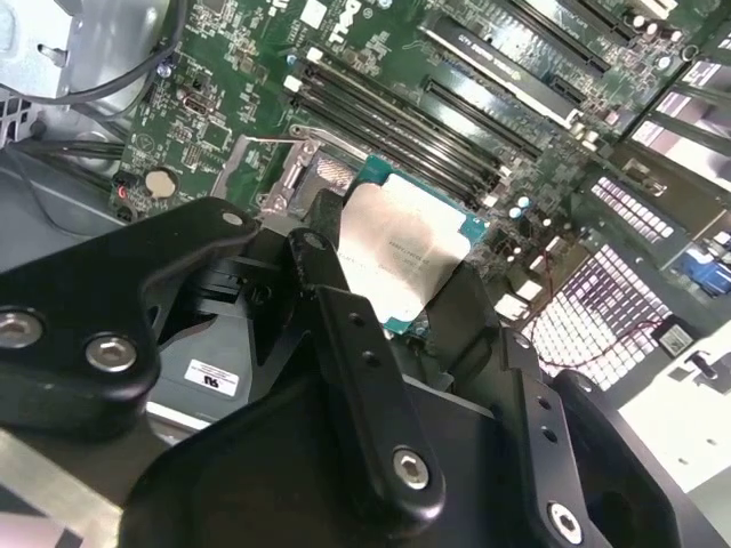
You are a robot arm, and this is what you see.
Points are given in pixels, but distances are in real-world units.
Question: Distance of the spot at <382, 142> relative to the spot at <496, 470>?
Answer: 25.4 centimetres

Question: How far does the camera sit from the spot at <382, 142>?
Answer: 30.2 centimetres

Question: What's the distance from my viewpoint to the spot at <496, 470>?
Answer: 8.0 centimetres

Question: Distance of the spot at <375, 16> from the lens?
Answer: 26.5 centimetres

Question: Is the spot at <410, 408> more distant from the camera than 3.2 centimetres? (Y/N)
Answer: Y

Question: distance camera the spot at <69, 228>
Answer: 29.6 centimetres

